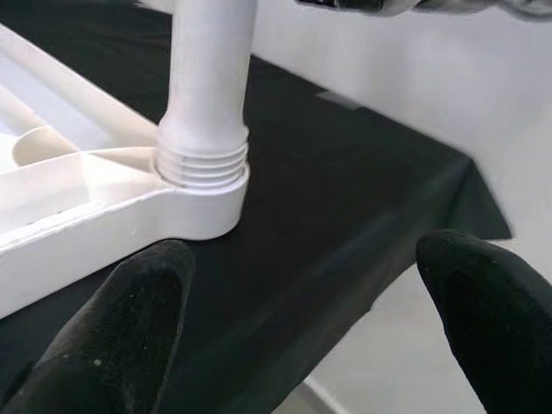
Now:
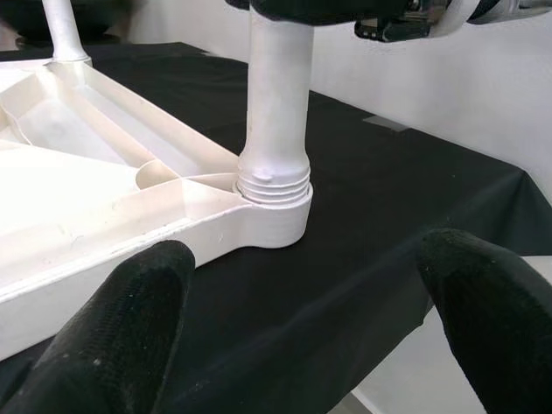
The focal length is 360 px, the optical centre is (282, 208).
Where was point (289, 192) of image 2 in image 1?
[221, 175]
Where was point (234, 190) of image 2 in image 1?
[151, 170]
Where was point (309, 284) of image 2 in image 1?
[244, 286]
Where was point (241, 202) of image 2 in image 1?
[161, 186]
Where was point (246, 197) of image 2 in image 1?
[166, 179]
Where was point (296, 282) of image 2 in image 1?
[229, 284]
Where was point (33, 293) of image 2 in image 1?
out of view
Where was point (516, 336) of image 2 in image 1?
on the gripper
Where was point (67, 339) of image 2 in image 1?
on the gripper
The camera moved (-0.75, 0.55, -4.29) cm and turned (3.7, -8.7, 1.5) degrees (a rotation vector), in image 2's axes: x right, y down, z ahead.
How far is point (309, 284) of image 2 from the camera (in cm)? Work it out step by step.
In image 1: (244, 286)
Lens distortion: small
With the camera's turn undone = (244, 286) rotated by (-3.7, 8.7, -1.5) degrees = (301, 311)
Parallax in y = 311 − 284 = 27 px
Pixels from centre = 311 − 208 = 103 px
Depth = (focal length × move down − pixels from centre × move ahead) ÷ parallax = (360 × 0.55 − 103 × (-4.29)) ÷ 27 = (198 − (-441.87)) ÷ 27 = 639.87 ÷ 27 = 23.7 cm
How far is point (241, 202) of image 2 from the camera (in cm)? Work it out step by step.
In image 1: (161, 186)
Lens distortion: small
With the camera's turn undone = (161, 186) rotated by (-3.7, 8.7, -1.5) degrees = (219, 212)
Parallax in x = 219 − 241 = -22 px
Pixels from centre = 219 − 282 = -63 px
Depth = (focal length × move right − pixels from centre × move ahead) ÷ parallax = (360 × (-0.75) − (-63) × (-4.29)) ÷ (-22) = (-270 − 270.27) ÷ (-22) = -540.27 ÷ (-22) = 24.6 cm
